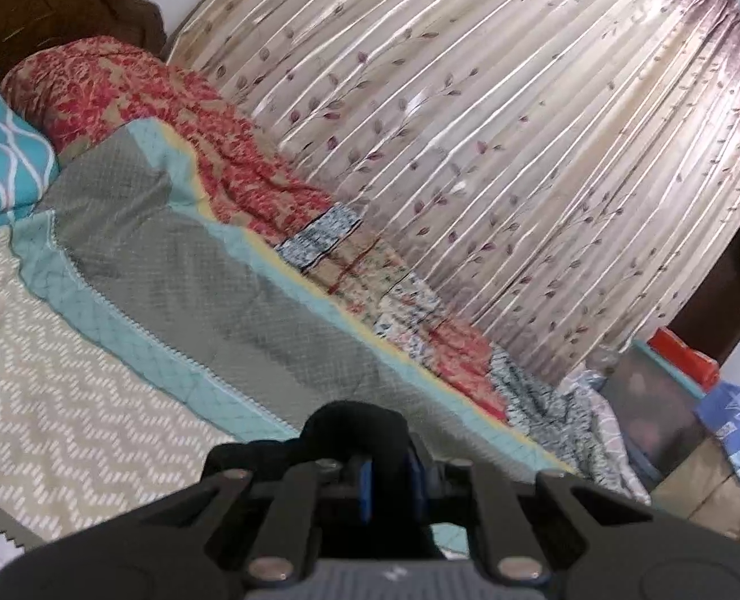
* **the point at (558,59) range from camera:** 121.1 cm
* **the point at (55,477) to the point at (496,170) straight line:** 142.2 cm
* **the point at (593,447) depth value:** 113.6 cm
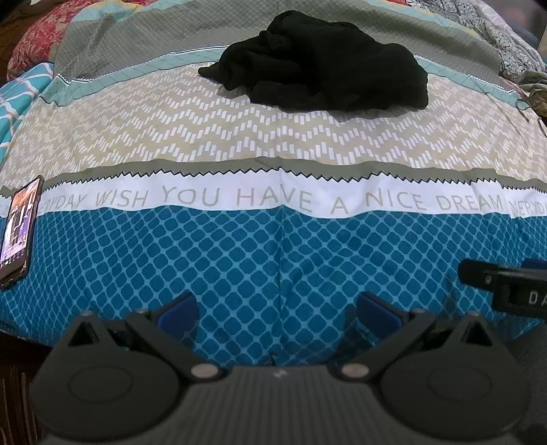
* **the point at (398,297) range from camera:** 16.1 cm
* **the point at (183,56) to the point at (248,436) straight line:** 56.6 cm
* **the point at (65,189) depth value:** 21.6 cm
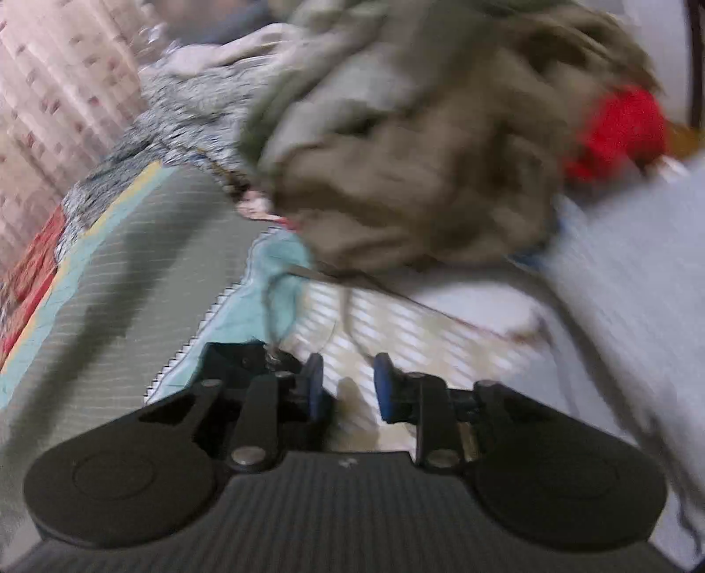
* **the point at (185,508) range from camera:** 3.9 cm
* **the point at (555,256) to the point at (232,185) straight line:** 43.6 cm
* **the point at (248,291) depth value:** 32.7 cm
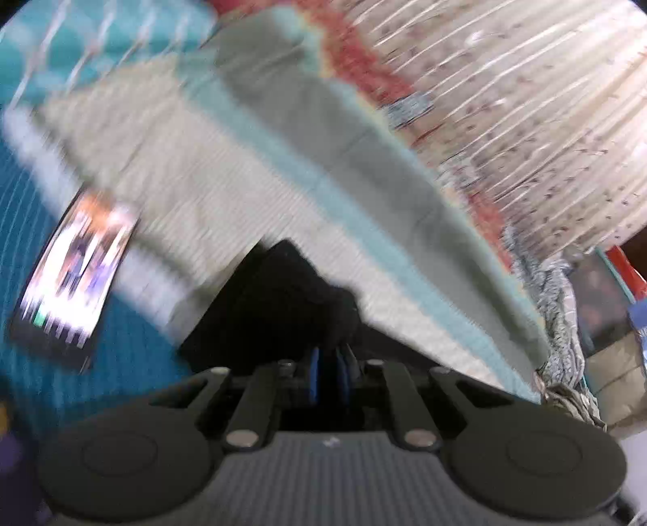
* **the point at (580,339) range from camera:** 94.9 cm
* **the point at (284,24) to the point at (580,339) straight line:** 153.0 cm
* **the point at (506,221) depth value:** 117.7 cm
